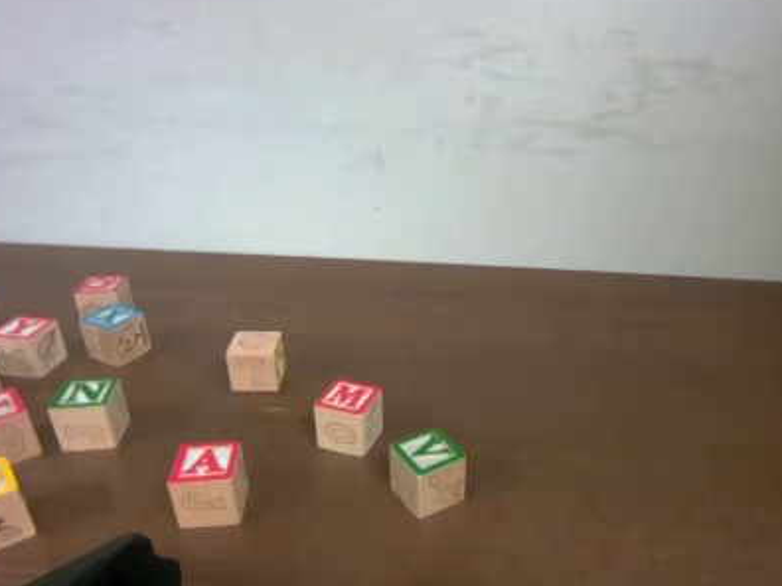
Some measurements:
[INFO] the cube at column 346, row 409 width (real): 3.8 cm
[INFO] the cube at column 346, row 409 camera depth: 36.2 cm
